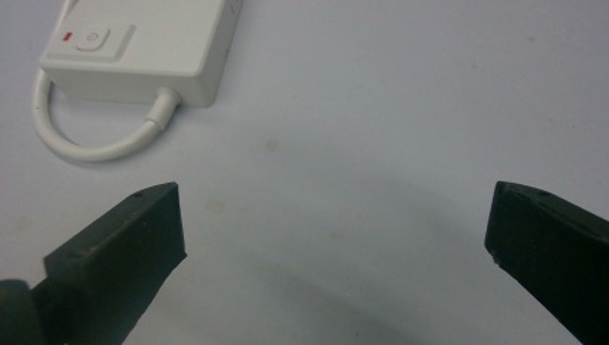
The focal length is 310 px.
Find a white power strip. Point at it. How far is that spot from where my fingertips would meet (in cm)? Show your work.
Where the fingertips would meet: pixel (328, 190), depth ≈ 11.2 cm
White power strip: pixel (135, 51), depth ≈ 16.4 cm
Ahead = object depth - fingertip depth = 16.4 - 11.2 = 5.2 cm
Right of the fingertips ≈ -9.8 cm
Down from the fingertips ≈ -7.1 cm
Straight-line distance = √(ahead² + right² + down²) = √(5.2² + (-9.8)² + (-7.1)²) = 13.2 cm
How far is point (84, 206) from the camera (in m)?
0.149
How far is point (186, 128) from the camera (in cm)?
17.1
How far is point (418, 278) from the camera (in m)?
0.134
